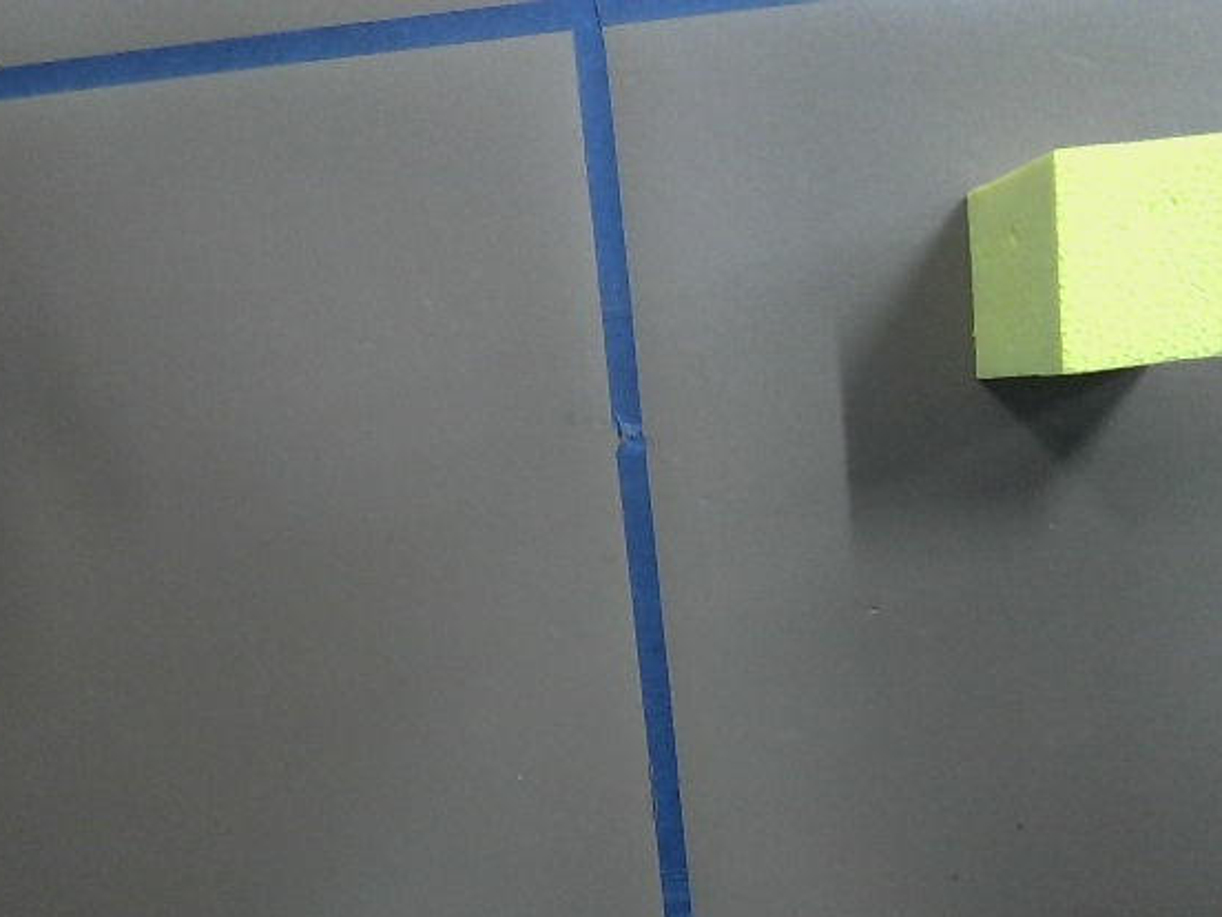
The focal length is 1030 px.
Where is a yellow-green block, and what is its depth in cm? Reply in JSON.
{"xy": [1119, 255], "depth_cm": 27.4}
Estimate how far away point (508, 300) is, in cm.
33.6
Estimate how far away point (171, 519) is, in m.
0.35
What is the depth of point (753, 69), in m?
0.33
